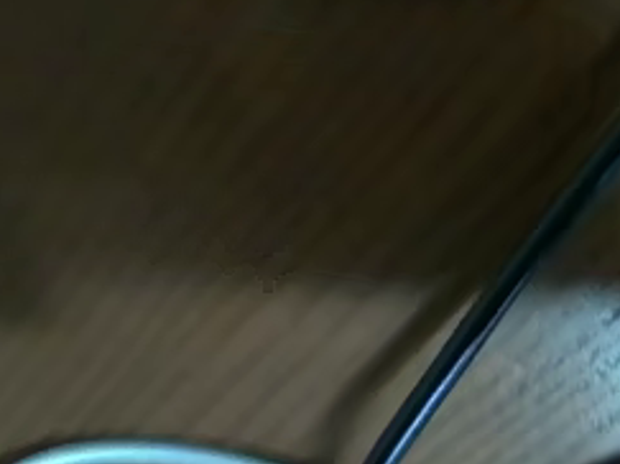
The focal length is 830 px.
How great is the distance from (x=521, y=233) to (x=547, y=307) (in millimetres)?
12

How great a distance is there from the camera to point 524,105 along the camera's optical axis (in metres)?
0.105

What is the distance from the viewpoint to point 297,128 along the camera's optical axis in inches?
4.46

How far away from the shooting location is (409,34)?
10.5 centimetres

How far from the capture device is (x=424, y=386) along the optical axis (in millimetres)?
118

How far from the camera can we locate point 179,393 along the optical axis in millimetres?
132

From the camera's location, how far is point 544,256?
0.110 metres

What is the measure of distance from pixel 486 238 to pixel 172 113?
45mm

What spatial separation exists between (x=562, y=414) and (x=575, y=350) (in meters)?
0.011

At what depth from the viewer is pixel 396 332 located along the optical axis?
0.393ft

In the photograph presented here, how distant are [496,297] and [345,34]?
0.040 m

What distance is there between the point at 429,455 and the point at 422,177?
0.045 m

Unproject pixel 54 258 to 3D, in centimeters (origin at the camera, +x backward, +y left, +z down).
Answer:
(-12.9, 3.6, 0.4)

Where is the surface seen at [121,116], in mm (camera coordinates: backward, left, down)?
(-119, 24, -15)

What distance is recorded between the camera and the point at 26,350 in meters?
0.136

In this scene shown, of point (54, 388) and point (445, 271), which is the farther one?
point (54, 388)

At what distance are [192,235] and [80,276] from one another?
0.019 meters

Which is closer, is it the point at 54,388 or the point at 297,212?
the point at 297,212

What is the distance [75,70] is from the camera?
118 millimetres

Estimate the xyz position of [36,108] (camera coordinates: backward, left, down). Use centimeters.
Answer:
(-12.1, 3.5, -1.6)

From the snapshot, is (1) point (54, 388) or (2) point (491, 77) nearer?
(2) point (491, 77)
